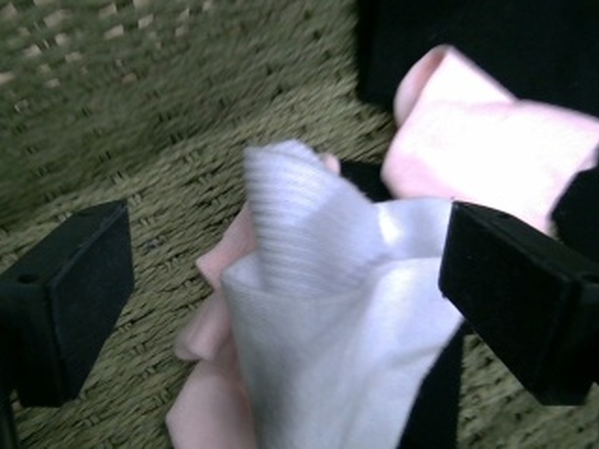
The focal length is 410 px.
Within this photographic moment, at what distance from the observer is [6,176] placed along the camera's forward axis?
144 millimetres

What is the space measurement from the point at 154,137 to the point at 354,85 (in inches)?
3.64

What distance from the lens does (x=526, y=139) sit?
7.12 inches

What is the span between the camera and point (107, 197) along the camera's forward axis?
0.15 m

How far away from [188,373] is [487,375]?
13.0 centimetres

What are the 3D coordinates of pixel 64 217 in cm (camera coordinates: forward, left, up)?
(14.9, 9.1, 0.3)

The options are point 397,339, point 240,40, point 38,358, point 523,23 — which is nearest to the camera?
point 38,358

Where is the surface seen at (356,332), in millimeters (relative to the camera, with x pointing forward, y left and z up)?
(128, -17, -34)

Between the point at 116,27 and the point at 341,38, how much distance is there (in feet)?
0.33

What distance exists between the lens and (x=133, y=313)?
15.2 cm

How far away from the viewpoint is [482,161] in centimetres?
17.5

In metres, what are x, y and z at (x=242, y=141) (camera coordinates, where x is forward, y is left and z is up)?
(0.172, 0.025, 0.036)

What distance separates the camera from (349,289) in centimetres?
12.9

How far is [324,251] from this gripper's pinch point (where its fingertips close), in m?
0.02

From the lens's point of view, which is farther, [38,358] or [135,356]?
[135,356]

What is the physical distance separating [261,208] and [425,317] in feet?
0.22

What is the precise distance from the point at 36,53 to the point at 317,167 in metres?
0.10

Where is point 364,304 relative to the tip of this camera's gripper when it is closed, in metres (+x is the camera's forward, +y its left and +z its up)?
(0.016, -0.020, -0.018)

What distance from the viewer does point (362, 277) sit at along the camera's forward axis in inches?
5.18

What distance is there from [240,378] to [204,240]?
0.06 metres

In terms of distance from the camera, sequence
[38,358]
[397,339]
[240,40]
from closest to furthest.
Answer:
1. [38,358]
2. [397,339]
3. [240,40]

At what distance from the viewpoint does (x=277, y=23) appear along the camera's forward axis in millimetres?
181

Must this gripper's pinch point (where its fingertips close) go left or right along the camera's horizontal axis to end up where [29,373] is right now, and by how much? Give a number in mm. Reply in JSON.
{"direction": "left", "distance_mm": 46}

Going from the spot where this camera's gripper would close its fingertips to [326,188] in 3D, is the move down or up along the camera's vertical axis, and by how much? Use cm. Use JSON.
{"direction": "up", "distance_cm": 1.8}

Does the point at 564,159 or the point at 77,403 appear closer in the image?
the point at 77,403

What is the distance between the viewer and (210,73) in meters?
0.17

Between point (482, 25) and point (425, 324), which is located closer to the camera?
point (425, 324)
